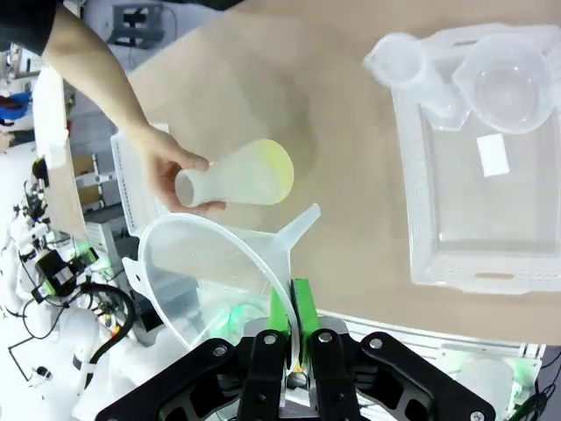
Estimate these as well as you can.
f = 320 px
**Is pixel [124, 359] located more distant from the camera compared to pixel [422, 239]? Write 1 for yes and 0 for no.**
1

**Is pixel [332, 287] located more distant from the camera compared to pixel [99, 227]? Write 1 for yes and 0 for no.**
0

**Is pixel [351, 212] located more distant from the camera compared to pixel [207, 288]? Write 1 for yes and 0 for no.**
1

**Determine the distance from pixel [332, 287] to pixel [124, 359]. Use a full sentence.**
A straight line from pixel [332, 287] to pixel [124, 359] would be 24.3 inches long.

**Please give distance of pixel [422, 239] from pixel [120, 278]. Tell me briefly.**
Pixel [422, 239] and pixel [120, 278] are 70.6 inches apart.

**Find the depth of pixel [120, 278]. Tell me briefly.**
The range from the camera to pixel [120, 278] is 67.2 inches.

